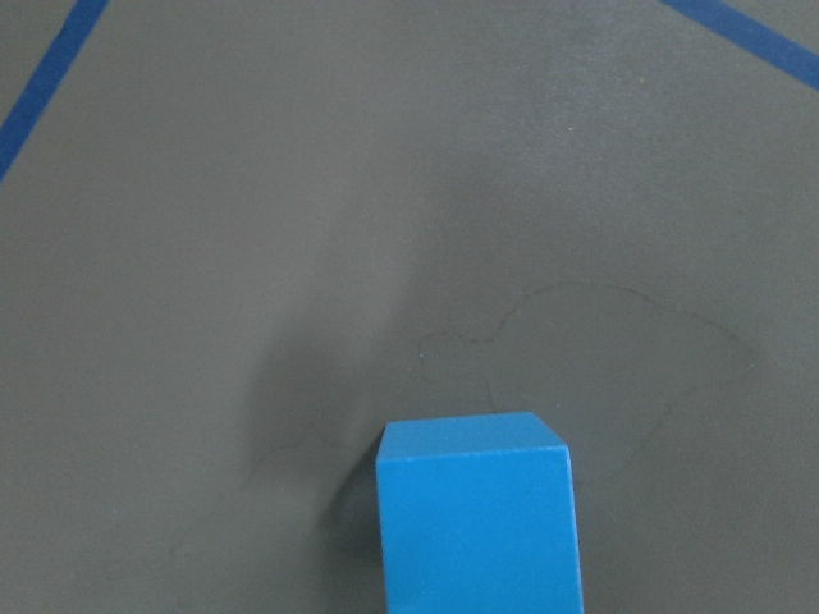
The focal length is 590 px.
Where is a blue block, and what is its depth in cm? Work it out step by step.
Location: (476, 499)
Edges: (382, 525), (573, 511)
Span in the image = √((573 - 382)² + (525 - 511)²) = 192 px
Real span ≈ 4.5 cm
Distance from the camera = focal length · real span / span in the image = 590 · 4.5 / 192 = 13.8 cm
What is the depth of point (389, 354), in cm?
20.5
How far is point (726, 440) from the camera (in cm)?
20.1
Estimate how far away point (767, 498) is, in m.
0.20
